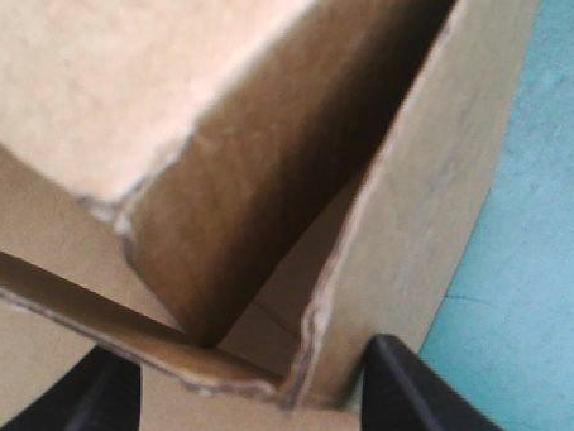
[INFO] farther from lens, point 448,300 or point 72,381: Point 448,300
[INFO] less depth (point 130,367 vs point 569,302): Point 130,367
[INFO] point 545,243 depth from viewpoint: 25 centimeters
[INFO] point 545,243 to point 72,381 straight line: 20 centimeters
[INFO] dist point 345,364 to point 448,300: 15 centimeters
